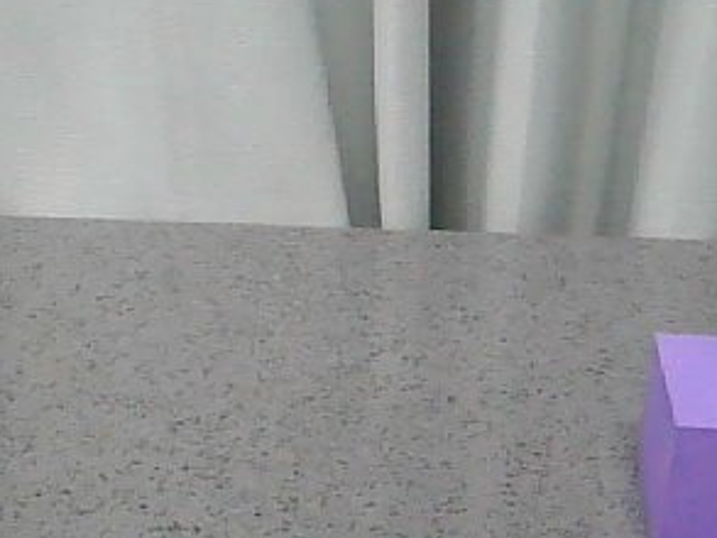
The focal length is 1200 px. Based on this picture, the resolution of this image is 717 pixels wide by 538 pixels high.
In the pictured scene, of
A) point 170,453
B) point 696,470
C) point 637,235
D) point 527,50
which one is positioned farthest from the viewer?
point 637,235

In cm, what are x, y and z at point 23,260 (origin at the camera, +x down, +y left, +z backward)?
(-0.4, 16.7, -61.3)

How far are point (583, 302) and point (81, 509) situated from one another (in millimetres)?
263

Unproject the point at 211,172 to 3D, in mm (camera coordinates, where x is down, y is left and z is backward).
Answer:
(-51, 78, -644)

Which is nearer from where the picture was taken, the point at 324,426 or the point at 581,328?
the point at 324,426

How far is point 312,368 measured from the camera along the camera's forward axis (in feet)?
1.740

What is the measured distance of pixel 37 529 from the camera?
43.7 centimetres

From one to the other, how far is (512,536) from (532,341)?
0.446ft

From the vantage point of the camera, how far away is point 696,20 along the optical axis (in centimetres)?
59.9

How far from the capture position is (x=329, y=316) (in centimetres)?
56.8

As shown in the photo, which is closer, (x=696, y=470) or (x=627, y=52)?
(x=696, y=470)

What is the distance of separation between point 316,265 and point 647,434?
0.221 metres

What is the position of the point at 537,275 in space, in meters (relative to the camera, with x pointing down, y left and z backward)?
(0.003, -0.091, -0.607)

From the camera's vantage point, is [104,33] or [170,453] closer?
[170,453]

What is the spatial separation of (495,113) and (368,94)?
2.72 inches

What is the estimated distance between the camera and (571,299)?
0.585m

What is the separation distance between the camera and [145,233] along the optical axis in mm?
639

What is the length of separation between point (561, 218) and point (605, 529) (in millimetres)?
272

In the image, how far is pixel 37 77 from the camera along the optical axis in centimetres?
62.9

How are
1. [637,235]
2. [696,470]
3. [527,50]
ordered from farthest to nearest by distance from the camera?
[637,235]
[527,50]
[696,470]

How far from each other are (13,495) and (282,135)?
250 millimetres

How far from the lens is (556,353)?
1.780ft

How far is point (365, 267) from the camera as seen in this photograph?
2.006 ft
